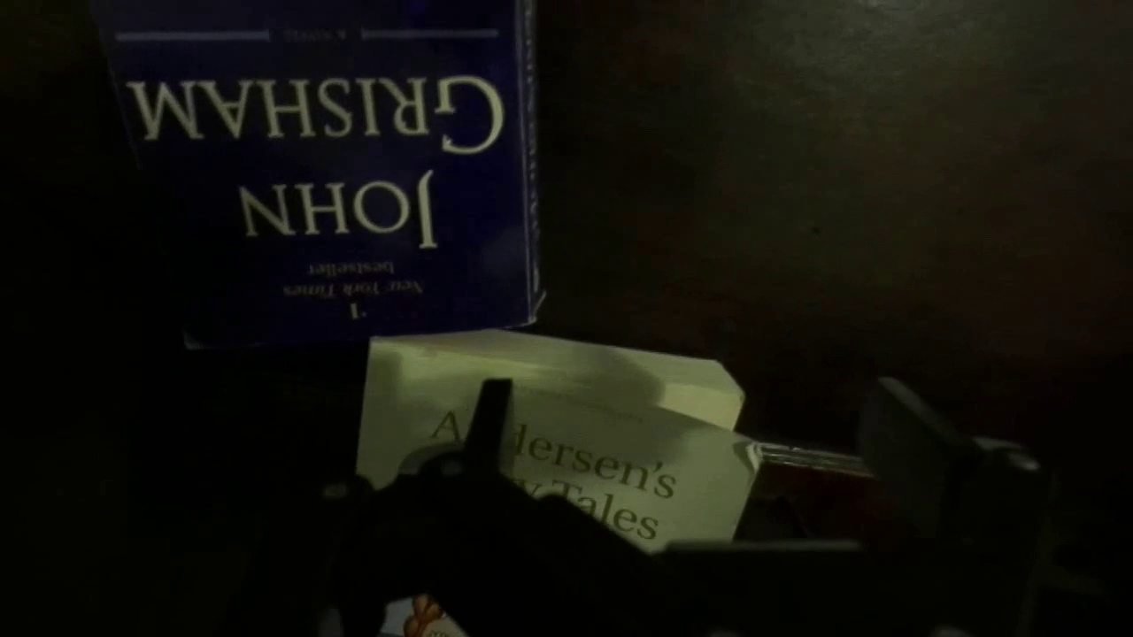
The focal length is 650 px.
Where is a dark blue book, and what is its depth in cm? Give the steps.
Location: (354, 178)
Endpoints: (143, 174), (536, 166)
Apparent span = sqrt((536 - 143)^2 + (174 - 166)^2) = 393 px
Physical span: about 10.7 cm
Distance = focal length * physical span / apparent span = 650 * 10.7 / 393 = 17.7 cm
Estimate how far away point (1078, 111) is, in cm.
22.0
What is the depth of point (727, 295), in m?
0.237
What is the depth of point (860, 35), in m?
0.203
